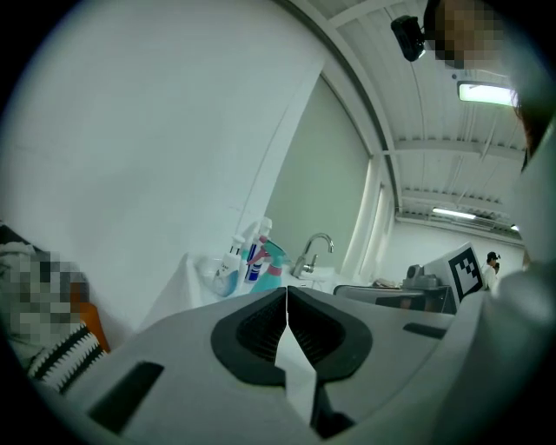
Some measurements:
[request] For this image, determine the depth of the point at 366,279. I need it in mm. Roughly is fine. Tell me briefly.
[reply] About 2279 mm.
[request] Find the distance between the point at 380,161 and the camera. I need it in mm. Roughly is fine. Tell me briefly.
[reply] 1708 mm or so.
[request] The point at 387,127 is how far from the camera, in mm? Roughly is fine. Tell me briefly.
[reply] 1269 mm or so.
[request] Any idea how far the point at 387,127 is from the point at 371,295, in mm? Roughly is fine. Tell me briefly.
[reply] Approximately 2270 mm.
[request] camera to the point at 371,295 longer than camera to the point at 241,222? Answer yes or no.
[reply] No.
